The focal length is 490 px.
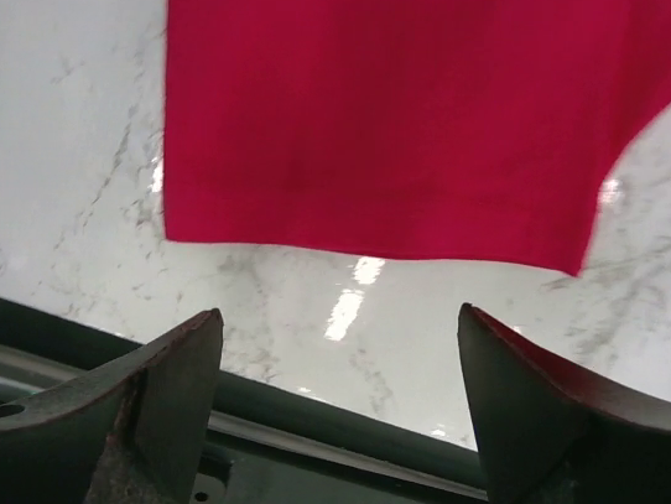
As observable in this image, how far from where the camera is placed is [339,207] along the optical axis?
183 mm

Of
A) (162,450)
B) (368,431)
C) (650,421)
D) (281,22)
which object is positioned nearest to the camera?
(650,421)

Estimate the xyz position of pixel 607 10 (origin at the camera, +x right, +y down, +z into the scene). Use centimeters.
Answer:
(9.1, -8.1, 16.0)

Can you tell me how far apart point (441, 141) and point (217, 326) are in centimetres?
10.2

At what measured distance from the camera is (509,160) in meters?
0.180

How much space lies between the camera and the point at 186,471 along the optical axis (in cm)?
11.5

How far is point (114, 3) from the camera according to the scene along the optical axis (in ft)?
0.512

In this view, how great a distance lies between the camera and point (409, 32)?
162 millimetres

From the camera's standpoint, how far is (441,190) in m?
0.183

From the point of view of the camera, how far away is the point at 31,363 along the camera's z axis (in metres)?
0.206

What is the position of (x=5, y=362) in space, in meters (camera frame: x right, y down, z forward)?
(-0.140, 0.047, 0.205)

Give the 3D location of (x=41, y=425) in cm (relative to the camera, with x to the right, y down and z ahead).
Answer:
(-3.9, 2.3, 6.5)

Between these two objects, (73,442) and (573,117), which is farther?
(573,117)

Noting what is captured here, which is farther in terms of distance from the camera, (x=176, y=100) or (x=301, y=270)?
(x=301, y=270)

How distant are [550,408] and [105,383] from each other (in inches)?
3.15

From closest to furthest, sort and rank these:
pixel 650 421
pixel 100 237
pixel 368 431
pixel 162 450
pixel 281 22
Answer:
1. pixel 650 421
2. pixel 162 450
3. pixel 281 22
4. pixel 100 237
5. pixel 368 431

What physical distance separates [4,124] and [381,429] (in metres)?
0.201

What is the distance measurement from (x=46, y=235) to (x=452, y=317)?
16.7 centimetres

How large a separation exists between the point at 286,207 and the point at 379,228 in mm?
36

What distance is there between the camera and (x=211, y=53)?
0.530 feet

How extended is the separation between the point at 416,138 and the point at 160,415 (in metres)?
0.125

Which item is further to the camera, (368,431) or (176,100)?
(368,431)

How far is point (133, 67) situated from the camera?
0.164m
